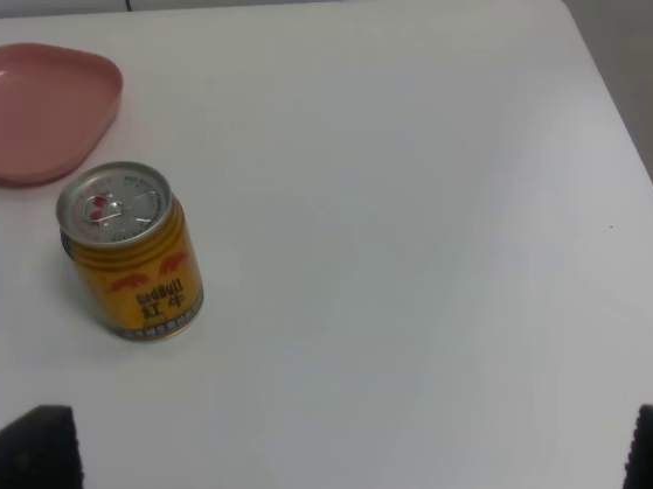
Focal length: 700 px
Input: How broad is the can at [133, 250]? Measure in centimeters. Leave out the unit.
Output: 6.3
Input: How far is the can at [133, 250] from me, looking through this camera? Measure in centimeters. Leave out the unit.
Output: 36.8
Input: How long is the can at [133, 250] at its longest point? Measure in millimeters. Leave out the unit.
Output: 106
